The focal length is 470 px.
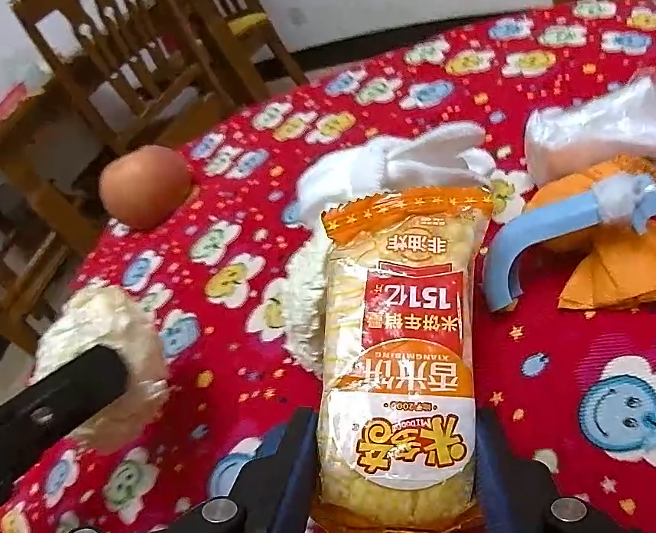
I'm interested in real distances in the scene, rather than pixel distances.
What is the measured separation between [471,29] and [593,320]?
30.7 cm

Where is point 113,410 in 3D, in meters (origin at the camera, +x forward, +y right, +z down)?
(0.142, -0.073, 0.046)

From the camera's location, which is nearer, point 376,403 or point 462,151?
point 376,403

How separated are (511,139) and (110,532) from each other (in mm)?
282

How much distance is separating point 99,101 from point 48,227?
1.151ft

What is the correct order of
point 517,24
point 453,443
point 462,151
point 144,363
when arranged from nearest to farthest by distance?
point 453,443 → point 144,363 → point 462,151 → point 517,24

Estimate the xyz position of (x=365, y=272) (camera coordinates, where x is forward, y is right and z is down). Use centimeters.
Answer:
(12.1, 0.9, 0.2)

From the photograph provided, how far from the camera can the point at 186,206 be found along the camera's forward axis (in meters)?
0.37

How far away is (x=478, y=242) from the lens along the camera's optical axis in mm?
129

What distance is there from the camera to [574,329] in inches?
5.66

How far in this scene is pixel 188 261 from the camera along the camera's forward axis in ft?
1.00

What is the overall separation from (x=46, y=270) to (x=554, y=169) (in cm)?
122.5

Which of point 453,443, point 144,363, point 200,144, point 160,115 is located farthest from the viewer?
point 160,115

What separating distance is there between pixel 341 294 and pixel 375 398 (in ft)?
0.10

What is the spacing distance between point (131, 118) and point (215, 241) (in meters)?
0.92

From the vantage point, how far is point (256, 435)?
0.597 feet

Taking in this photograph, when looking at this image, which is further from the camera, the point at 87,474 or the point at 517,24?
the point at 517,24

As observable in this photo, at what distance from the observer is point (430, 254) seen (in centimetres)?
12.2

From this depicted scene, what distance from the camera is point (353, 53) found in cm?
193.8

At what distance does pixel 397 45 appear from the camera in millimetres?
1796

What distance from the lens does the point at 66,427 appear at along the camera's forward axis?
119 millimetres

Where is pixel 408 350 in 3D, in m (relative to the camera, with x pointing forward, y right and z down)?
(0.110, 0.019, 0.020)

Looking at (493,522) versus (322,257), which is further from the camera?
(322,257)
